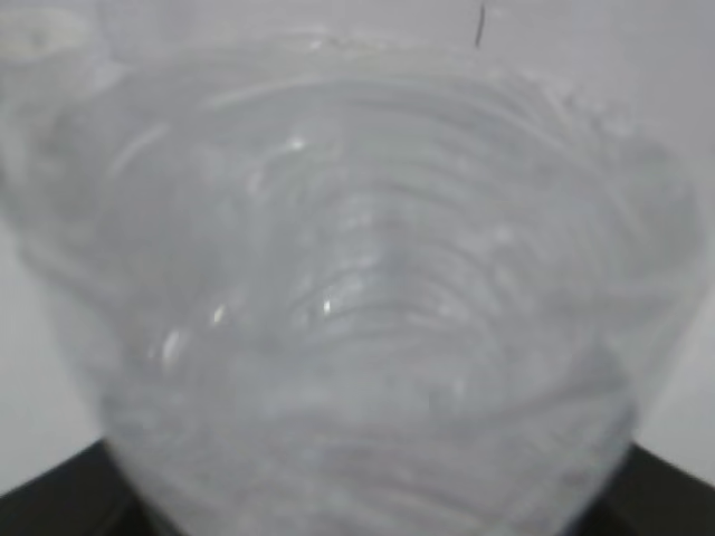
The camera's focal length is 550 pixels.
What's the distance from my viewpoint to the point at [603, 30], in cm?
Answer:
about 38.1 cm
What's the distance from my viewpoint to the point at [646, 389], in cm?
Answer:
about 26.9 cm
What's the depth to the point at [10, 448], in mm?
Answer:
about 229 mm
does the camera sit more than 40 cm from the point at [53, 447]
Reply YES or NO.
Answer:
NO
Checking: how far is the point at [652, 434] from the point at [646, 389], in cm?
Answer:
about 2.6 cm
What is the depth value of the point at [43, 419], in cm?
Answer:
about 24.0 cm
